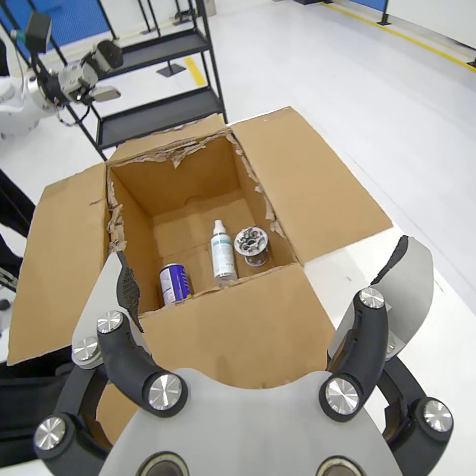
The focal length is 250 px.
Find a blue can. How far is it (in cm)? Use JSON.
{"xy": [173, 279], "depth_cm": 40.6}
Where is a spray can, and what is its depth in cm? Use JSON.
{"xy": [221, 242], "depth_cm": 44.5}
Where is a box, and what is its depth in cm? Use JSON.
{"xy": [153, 202], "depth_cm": 50.9}
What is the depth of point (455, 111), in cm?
167.1
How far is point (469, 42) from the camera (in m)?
1.993
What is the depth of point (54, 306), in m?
0.278
